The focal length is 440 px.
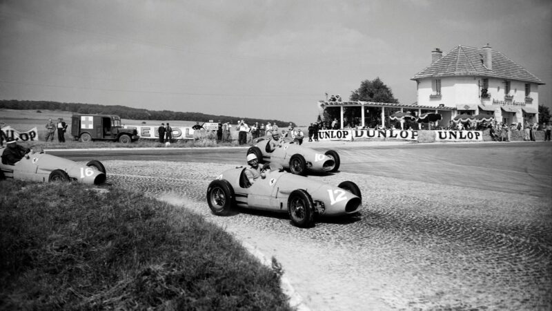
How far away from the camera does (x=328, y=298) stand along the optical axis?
16.3ft

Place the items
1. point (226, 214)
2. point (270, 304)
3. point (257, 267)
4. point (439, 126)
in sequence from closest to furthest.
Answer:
1. point (270, 304)
2. point (257, 267)
3. point (226, 214)
4. point (439, 126)

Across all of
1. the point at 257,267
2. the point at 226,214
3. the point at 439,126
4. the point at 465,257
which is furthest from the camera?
the point at 439,126

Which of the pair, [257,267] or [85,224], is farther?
[85,224]

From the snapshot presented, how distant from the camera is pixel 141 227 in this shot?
21.3 feet

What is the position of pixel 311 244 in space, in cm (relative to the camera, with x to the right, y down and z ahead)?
(56, 140, 702)

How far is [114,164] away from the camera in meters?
16.4

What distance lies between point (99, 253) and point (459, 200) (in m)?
8.48

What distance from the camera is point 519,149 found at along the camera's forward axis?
27.2 metres

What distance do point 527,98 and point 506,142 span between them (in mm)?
23170

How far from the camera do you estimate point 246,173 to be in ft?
29.7

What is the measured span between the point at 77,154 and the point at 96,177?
11293 mm

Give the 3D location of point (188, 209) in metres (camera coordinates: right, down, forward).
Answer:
(-1.80, 1.10, 9.16)

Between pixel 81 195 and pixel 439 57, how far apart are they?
53917 mm

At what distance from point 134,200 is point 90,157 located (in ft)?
40.0

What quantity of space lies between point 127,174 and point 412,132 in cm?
2738

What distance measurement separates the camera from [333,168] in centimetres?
1448

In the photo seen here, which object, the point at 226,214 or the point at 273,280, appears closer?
the point at 273,280

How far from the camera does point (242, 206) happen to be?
9.02 metres

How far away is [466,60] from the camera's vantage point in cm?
5100

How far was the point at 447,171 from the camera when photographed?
16.2 metres

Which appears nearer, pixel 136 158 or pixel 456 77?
pixel 136 158

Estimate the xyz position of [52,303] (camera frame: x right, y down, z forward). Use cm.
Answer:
(-220, 145, 436)
